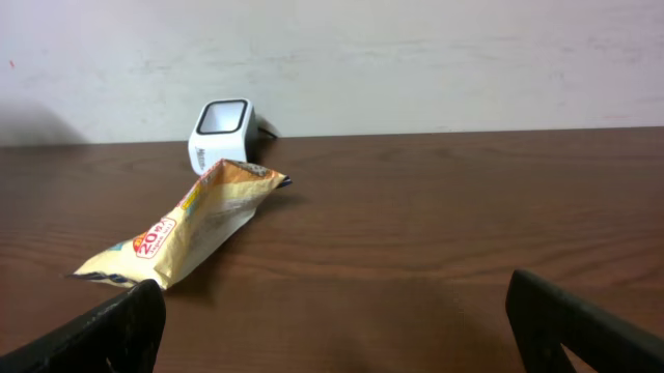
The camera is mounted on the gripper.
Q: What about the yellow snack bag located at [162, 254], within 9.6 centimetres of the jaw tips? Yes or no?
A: no
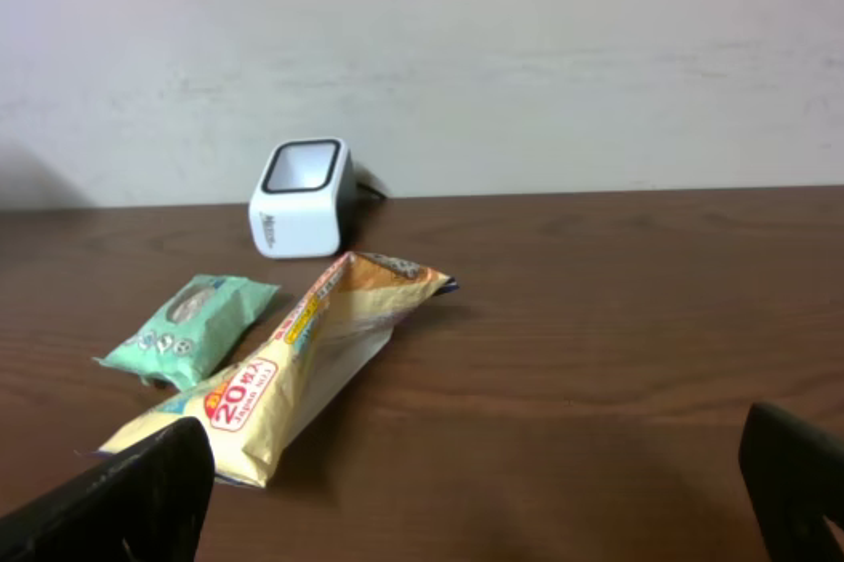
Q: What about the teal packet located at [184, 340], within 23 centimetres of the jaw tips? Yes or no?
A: no
